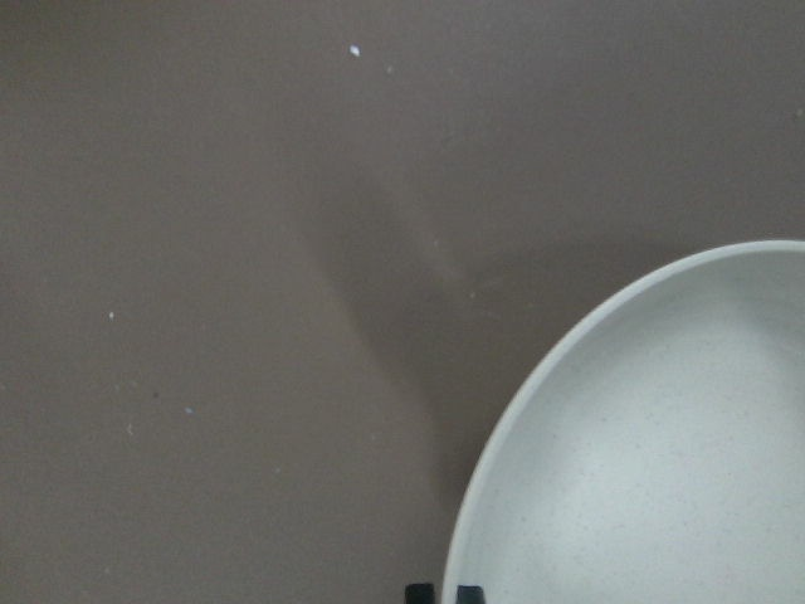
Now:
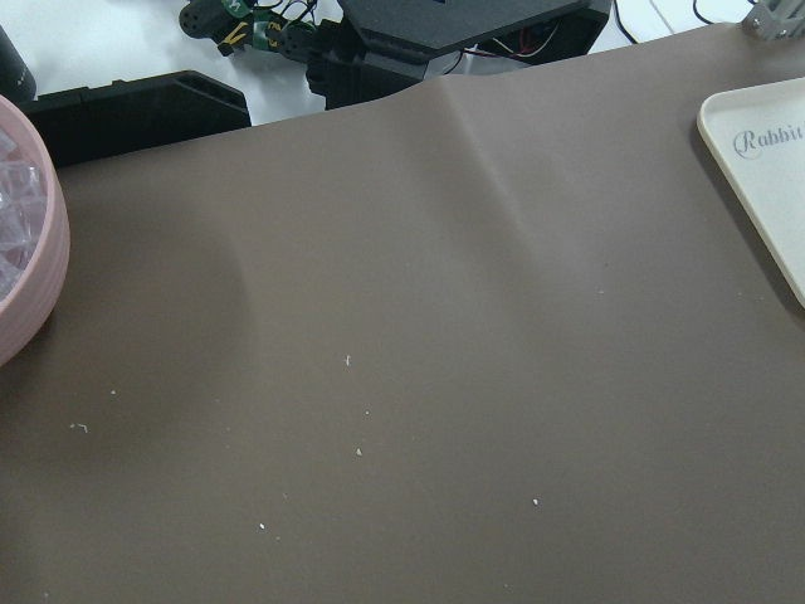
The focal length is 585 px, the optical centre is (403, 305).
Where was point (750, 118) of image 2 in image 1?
out of view
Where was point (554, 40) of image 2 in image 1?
out of view
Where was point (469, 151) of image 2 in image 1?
out of view
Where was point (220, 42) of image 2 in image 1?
out of view
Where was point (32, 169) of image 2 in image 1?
out of view
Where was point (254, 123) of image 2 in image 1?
out of view
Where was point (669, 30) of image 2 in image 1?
out of view
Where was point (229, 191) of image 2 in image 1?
out of view
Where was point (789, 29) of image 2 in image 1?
out of view
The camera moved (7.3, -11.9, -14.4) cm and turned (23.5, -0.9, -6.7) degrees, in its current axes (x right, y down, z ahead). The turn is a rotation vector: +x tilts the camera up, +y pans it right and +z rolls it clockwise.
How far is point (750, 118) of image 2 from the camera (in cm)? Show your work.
Same point in image 1: out of view, so can't triangulate
Estimated depth ≈ 50.6 cm
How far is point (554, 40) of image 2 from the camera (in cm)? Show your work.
Same point in image 1: out of view, so can't triangulate
Estimated depth ≈ 59.5 cm
